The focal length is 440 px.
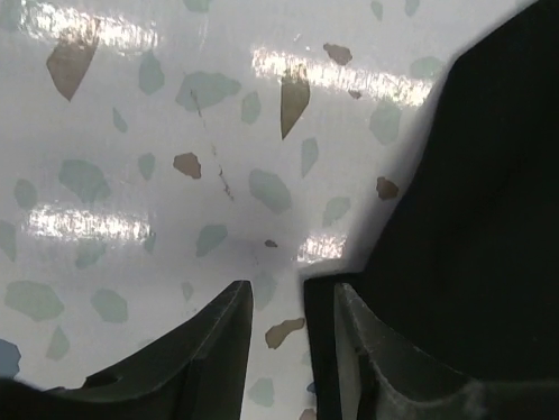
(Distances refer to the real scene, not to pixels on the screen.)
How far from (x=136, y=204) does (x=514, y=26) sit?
0.161 m

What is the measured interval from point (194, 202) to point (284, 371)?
86mm

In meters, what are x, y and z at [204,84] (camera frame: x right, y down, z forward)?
(-0.026, -0.044, 0.157)

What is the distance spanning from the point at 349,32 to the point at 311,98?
0.090 ft

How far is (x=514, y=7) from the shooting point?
164mm

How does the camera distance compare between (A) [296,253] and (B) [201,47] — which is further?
(A) [296,253]

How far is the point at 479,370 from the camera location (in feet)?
0.630

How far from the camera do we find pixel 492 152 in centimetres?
16.6

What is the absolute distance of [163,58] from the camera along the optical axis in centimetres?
15.3

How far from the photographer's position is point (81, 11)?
5.75 inches

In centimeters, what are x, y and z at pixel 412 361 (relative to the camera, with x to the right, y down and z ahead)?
(2.5, 2.8, 7.9)

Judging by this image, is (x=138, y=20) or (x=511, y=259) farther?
(x=511, y=259)

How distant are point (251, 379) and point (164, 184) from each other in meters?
0.093

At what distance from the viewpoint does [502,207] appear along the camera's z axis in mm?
170

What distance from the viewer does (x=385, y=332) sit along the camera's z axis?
0.096m

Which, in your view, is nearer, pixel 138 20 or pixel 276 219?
pixel 138 20

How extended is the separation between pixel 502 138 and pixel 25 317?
196 mm

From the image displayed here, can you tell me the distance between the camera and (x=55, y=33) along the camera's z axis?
147 mm

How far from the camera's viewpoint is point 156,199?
16.6cm

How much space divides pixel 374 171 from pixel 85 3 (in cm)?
11.6

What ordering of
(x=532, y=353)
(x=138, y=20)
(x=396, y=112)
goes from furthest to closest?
(x=532, y=353) > (x=396, y=112) > (x=138, y=20)

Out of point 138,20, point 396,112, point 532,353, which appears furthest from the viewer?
point 532,353

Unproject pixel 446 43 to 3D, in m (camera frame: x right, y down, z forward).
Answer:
(0.064, -0.064, 0.165)
